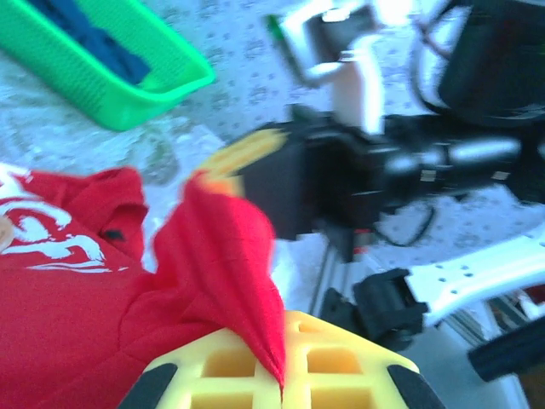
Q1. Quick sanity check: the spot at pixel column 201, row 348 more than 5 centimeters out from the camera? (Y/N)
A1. Y

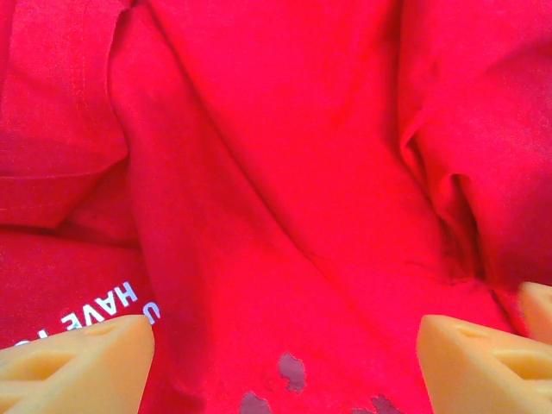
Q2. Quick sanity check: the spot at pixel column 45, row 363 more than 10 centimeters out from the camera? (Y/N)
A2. N

